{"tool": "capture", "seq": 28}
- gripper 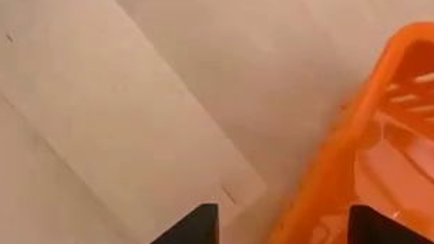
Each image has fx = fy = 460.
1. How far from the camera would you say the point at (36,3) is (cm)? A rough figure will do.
15 centimeters
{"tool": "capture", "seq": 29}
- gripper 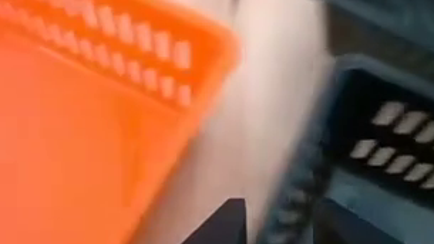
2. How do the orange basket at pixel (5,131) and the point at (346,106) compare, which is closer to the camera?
the point at (346,106)
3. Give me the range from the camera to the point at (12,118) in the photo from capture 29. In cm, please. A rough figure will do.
19 centimeters
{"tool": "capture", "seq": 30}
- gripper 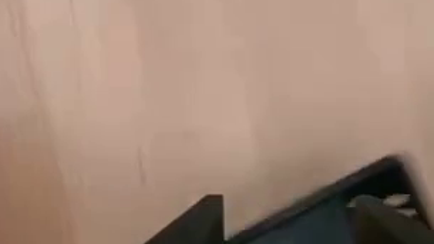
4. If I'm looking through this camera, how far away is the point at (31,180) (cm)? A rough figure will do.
19 centimeters
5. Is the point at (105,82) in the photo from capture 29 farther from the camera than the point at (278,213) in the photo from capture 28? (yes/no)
yes
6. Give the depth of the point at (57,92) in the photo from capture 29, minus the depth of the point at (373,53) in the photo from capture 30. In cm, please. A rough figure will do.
-3 centimeters
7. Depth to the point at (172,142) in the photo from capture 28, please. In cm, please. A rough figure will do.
16 centimeters
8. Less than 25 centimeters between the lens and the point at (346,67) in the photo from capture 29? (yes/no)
yes
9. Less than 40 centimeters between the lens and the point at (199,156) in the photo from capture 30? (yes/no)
yes
